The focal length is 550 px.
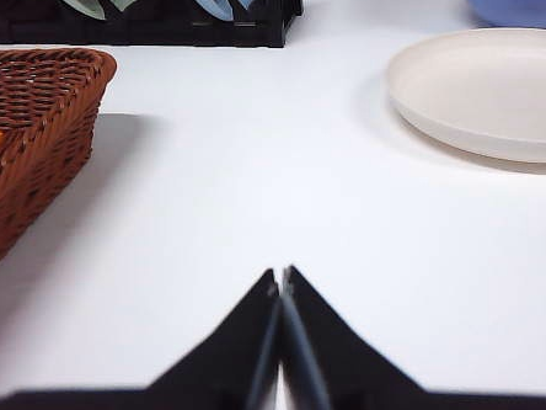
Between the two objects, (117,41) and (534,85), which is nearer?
(534,85)

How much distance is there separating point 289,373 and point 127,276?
20.2 cm

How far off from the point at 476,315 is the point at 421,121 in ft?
0.505

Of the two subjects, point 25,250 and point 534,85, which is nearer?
point 25,250

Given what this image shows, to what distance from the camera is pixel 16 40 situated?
60.6 cm

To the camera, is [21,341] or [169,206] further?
[169,206]

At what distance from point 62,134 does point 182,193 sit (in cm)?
8.1

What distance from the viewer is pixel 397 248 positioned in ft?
0.976

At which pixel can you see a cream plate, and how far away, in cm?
(530, 95), 41.5 cm

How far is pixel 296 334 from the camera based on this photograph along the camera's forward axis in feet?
0.325

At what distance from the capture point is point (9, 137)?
40.5cm

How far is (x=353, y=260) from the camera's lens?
0.959 feet

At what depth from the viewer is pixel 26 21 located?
23.58 inches

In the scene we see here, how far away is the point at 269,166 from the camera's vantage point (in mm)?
374

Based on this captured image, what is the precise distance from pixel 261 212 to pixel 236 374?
250 mm

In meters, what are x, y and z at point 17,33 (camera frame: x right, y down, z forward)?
(-0.277, -0.186, 0.601)

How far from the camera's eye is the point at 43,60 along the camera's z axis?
385mm

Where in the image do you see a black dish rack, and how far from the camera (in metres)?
[126,11], 0.582 metres

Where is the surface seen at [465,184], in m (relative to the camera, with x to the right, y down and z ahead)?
(0.118, -0.013, 0.340)
